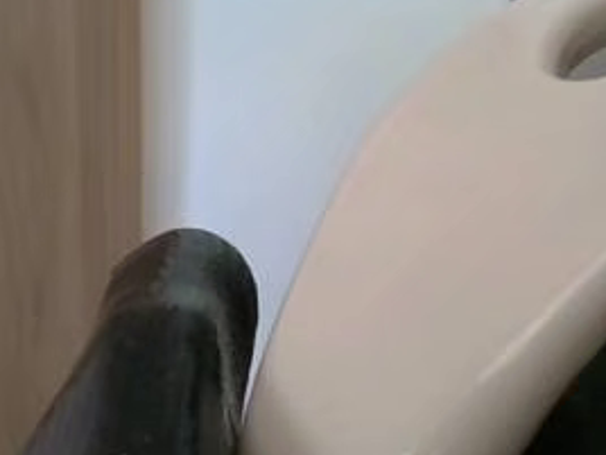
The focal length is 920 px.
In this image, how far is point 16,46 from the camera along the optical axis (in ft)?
2.731

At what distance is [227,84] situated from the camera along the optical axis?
83.8cm

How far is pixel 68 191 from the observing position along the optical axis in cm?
90.7

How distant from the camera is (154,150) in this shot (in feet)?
3.103

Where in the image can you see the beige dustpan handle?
(491, 304)

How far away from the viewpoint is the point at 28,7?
83.1 cm

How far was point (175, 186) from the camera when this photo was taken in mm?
931

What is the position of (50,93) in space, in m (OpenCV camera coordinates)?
(-0.244, -0.129, 0.866)

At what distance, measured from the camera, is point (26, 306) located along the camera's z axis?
0.911 metres

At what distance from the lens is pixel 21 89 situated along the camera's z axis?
2.775 ft
